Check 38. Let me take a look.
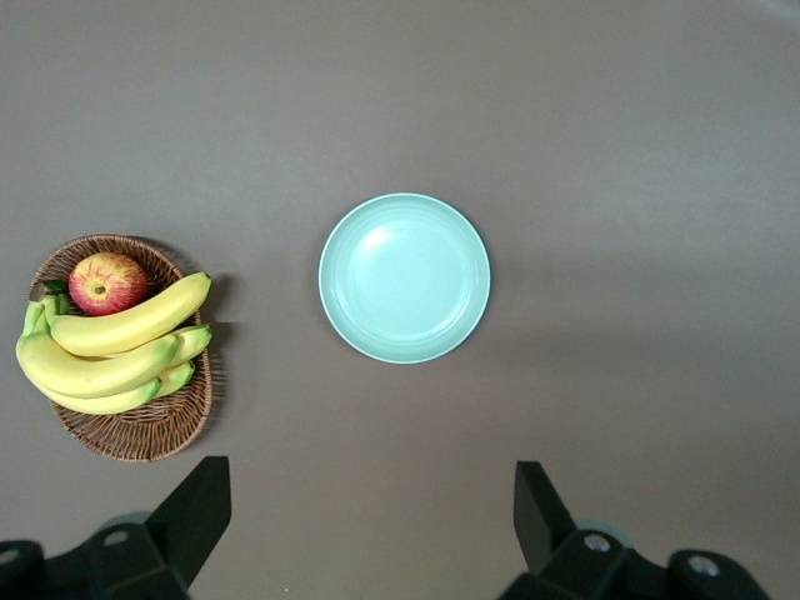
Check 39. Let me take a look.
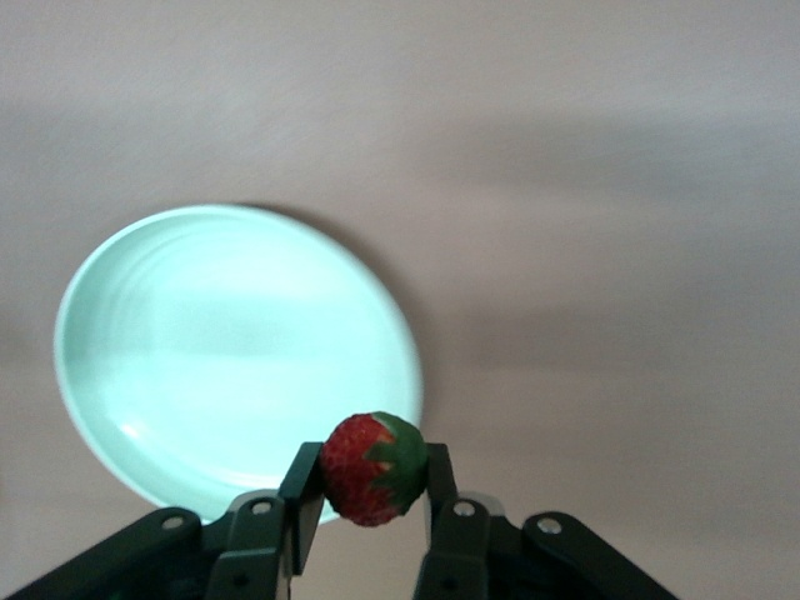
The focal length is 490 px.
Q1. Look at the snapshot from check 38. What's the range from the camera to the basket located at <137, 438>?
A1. 0.610 meters

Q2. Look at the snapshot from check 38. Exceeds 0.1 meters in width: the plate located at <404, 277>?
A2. yes

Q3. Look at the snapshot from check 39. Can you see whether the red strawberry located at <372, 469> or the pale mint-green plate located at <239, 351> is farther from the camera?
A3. the pale mint-green plate

